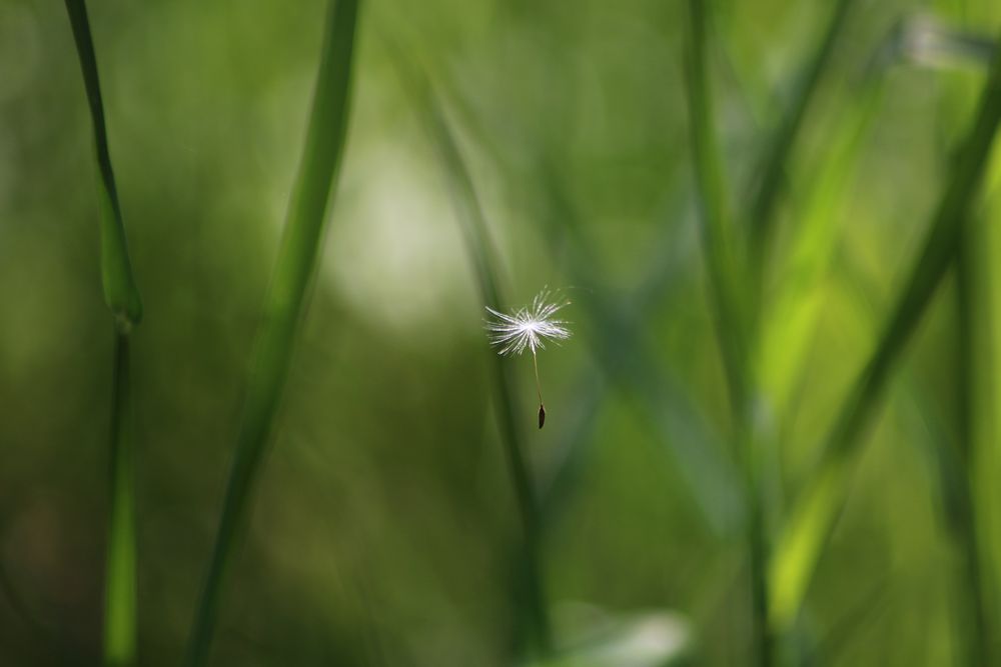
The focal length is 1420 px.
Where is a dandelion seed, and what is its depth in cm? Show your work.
Pixel: (529, 333)
Endpoints: (537, 294), (539, 427)
Apparent size = sqrt((539 - 537)^2 + (427 - 294)^2) = 133 px
Real size: about 1.3 cm
Depth = focal length * real size / apparent size = 1420 * 1.3 / 133 = 13.9 cm
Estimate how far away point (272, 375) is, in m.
0.121
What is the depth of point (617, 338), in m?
0.185
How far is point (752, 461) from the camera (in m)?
0.147
